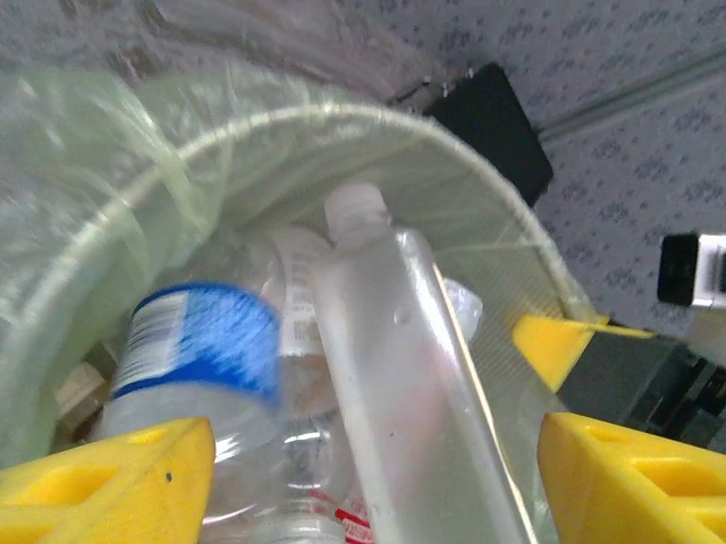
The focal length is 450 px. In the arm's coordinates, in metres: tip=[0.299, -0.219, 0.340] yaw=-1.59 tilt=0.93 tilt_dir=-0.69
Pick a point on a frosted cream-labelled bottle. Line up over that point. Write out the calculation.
Frosted cream-labelled bottle: pixel (437, 484)
Going straight down, the gripper lands at: (223, 415)
Gap right in the image ≈ 0.072 m
Gap up in the image ≈ -0.027 m
Image right, in the arm's axes = (cos(yaw), sin(yaw)) = (cos(-1.59), sin(-1.59)) = (-0.019, -1.000)
Image up, in the arm's axes = (-sin(yaw), cos(yaw)) = (1.000, -0.019)
Move = gap right · image right + gap up · image up = 0.072 · (-0.019, -1.000) + (-0.027) · (1.000, -0.019) = (-0.028, -0.071) m
Goal = tip + move = (0.299, -0.219) + (-0.028, -0.071) = (0.271, -0.290) m
Length of the move = √((-0.028)² + (-0.071)²) = 0.076 m
Lined up to begin with (within 0.02 m)? 0.076 ≥ 0.02, so no
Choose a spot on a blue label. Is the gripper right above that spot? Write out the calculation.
Blue label: pixel (202, 333)
Going straight down, the gripper lands at: (223, 415)
Gap right in the image ≈ -0.008 m
Gap up in the image ≈ 0.028 m
Image right, in the arm's axes = (cos(yaw), sin(yaw)) = (cos(-1.59), sin(-1.59)) = (-0.019, -1.000)
Image up, in the arm's axes = (-sin(yaw), cos(yaw)) = (1.000, -0.019)
Move = gap right · image right + gap up · image up = -0.008 · (-0.019, -1.000) + 0.028 · (1.000, -0.019) = (0.028, 0.007) m
Goal = tip + move = (0.299, -0.219) + (0.028, 0.007) = (0.327, -0.212) m
Length of the move = √(0.028² + 0.007²) = 0.029 m
Lined up (within 0.02 m)? 0.029 ≥ 0.02, so no
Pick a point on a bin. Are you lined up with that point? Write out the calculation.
Bin: pixel (121, 176)
Going straight down, the gripper lands at: (223, 415)
Gap right in the image ≈ -0.047 m
Gap up in the image ≈ 0.060 m
Image right, in the arm's axes = (cos(yaw), sin(yaw)) = (cos(-1.59), sin(-1.59)) = (-0.019, -1.000)
Image up, in the arm's axes = (-sin(yaw), cos(yaw)) = (1.000, -0.019)
Move = gap right · image right + gap up · image up = -0.047 · (-0.019, -1.000) + 0.060 · (1.000, -0.019) = (0.061, 0.046) m
Goal = tip + move = (0.299, -0.219) + (0.061, 0.046) = (0.360, -0.173) m
Length of the move = √(0.061² + 0.046²) = 0.076 m
Lined up (within 0.02 m)? 0.076 ≥ 0.02, so no
